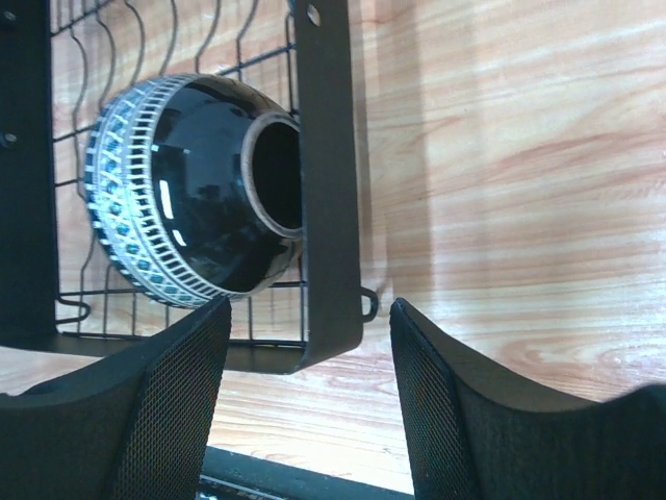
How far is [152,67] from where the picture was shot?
0.34 meters

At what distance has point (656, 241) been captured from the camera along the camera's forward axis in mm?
177

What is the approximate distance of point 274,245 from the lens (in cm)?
19.1

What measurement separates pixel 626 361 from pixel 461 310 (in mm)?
69

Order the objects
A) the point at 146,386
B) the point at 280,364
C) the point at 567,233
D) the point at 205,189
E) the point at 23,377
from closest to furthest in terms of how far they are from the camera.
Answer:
the point at 146,386
the point at 205,189
the point at 567,233
the point at 280,364
the point at 23,377

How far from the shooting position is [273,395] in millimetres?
277

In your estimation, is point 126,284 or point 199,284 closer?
point 199,284

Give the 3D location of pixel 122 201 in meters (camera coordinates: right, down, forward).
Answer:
(-0.080, -0.018, 0.168)

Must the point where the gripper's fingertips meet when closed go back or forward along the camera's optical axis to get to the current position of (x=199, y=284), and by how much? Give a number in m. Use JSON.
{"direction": "forward", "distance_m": 0.034}

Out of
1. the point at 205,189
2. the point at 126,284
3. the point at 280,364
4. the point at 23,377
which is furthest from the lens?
the point at 23,377

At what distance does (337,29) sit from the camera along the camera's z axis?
209 mm

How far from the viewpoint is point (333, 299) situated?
19.6 centimetres

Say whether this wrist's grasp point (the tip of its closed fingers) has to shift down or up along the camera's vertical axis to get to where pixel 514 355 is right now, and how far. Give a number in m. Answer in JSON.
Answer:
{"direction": "down", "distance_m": 0.029}

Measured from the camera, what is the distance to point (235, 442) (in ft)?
0.96

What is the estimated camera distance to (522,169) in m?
0.20

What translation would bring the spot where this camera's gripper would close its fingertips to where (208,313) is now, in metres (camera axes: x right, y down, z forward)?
(-0.027, -0.001, -0.025)

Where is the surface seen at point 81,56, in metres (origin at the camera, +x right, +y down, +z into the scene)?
(-0.222, -0.171, 0.388)

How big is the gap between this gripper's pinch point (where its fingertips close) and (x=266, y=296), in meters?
0.14

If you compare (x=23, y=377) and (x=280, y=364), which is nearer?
(x=280, y=364)

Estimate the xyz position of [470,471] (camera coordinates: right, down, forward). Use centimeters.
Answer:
(2.0, 3.2, 6.6)

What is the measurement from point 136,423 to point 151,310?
0.28m

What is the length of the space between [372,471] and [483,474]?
0.20m

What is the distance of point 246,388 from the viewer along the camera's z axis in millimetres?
289

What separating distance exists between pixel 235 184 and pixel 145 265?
48mm

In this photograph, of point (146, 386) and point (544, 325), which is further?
point (544, 325)

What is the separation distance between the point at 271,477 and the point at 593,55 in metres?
0.28
